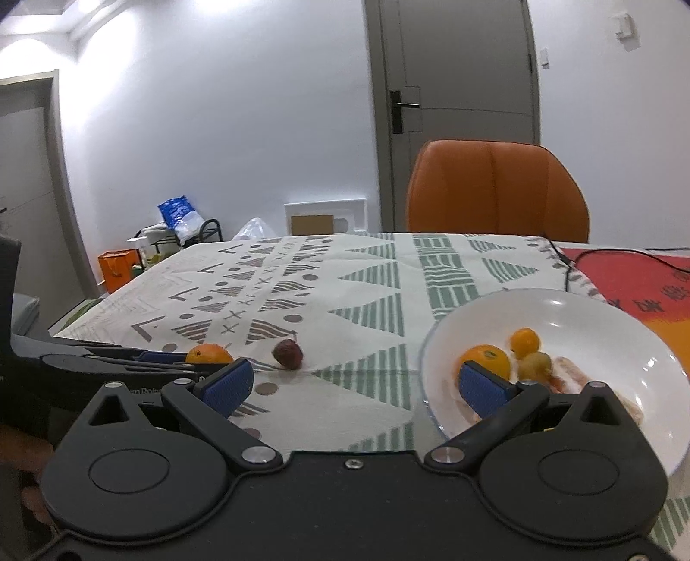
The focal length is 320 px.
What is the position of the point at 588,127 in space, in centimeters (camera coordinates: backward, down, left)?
(-90.0, -61.5, -91.9)

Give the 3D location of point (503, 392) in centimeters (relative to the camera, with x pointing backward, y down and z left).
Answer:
(-9.3, 3.5, -4.9)

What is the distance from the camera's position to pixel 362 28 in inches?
50.26

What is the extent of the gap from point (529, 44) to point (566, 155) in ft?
2.242

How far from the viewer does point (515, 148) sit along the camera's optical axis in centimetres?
71.0

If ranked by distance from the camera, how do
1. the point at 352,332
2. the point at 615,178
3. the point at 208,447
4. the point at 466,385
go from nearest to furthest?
the point at 208,447 → the point at 466,385 → the point at 352,332 → the point at 615,178

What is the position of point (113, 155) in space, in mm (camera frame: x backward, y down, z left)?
(-1753, -962, 1793)

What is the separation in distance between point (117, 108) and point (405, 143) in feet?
6.709

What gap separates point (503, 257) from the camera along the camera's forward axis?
0.407m

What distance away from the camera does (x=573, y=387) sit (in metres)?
0.170

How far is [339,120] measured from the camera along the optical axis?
5.010 ft

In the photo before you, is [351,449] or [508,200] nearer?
[351,449]

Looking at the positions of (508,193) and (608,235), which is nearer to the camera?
(508,193)

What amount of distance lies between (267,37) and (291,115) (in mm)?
515

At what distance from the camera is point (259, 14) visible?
1.273 m

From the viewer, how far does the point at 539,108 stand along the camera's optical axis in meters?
1.304

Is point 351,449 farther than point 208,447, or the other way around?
point 351,449

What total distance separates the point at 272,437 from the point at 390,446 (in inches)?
3.03

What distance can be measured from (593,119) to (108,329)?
1496 millimetres

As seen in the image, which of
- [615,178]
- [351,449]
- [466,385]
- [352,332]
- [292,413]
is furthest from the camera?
[615,178]

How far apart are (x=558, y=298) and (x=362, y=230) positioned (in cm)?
153.7

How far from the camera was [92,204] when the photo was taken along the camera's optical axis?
1.957 meters

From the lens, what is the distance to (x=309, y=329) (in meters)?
0.298
